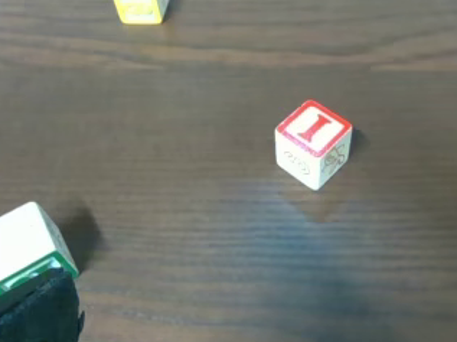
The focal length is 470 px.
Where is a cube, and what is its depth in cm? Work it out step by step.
Location: (312, 133)
Edge pixels: (289, 173), (334, 113)
Apparent span = √((334 − 289)² + (173 − 113)²) = 75 px
True span ≈ 4.1 cm
Distance = focal length × true span / apparent span = 470 × 4.1 / 75 = 25.7 cm
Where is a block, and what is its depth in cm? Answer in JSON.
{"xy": [18, 243], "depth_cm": 20.3}
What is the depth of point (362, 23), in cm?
34.7
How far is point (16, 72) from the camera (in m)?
0.31
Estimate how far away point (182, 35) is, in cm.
33.8
